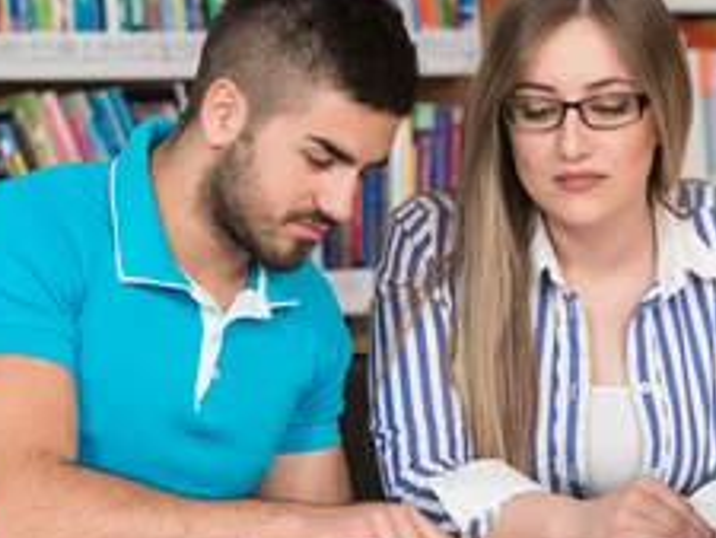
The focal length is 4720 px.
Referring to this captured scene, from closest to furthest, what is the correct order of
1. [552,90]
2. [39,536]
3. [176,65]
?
[39,536] → [552,90] → [176,65]

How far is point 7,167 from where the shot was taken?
6.47 m

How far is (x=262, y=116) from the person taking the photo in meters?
4.54

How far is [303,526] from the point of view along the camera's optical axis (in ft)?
13.8

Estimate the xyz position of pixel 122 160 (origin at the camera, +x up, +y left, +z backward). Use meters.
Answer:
(0.11, 0.23, -4.59)

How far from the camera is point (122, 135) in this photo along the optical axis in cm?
658

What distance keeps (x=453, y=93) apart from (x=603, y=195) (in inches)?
83.7

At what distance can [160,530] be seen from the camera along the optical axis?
13.7ft

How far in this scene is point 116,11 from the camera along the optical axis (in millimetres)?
6512

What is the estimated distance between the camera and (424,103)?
22.8ft

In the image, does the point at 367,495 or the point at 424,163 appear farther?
the point at 424,163

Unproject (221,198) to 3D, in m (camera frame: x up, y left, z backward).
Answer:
(0.07, 0.13, -4.54)

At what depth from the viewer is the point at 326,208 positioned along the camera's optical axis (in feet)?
14.9

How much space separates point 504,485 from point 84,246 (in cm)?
51

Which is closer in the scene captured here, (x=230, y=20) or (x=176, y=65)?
(x=230, y=20)

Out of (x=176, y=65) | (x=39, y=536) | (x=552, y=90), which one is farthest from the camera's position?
(x=176, y=65)

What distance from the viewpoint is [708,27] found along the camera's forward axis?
7.26 meters

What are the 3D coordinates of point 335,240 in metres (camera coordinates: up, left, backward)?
(0.04, 0.03, -6.75)

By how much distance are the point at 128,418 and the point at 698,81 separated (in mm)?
2834

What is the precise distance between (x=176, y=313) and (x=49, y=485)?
39 cm

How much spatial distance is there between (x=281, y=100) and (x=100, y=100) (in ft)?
6.75

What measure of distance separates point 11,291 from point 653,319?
873 mm

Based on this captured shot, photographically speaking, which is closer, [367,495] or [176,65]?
[367,495]
